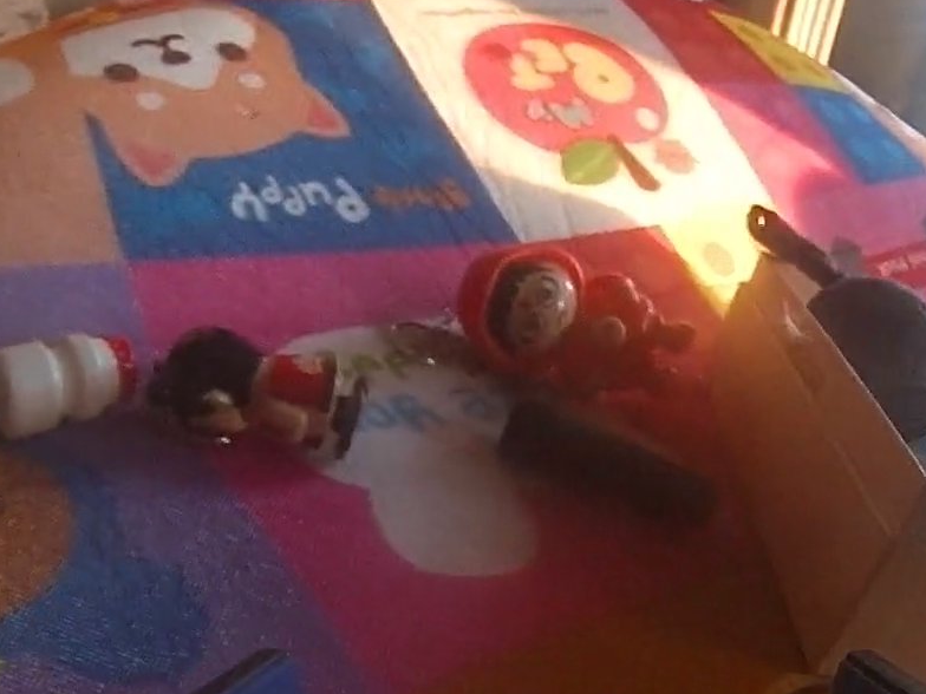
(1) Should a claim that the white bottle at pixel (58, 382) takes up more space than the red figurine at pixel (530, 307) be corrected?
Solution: yes
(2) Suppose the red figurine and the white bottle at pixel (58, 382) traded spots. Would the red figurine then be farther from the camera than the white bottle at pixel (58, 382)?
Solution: no
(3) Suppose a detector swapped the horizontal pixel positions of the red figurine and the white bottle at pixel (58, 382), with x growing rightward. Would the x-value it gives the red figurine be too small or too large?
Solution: too small
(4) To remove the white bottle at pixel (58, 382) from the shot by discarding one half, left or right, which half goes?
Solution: left
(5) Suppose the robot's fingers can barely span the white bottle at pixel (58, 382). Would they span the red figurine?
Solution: no
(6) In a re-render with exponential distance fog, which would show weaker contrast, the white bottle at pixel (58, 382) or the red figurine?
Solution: the red figurine
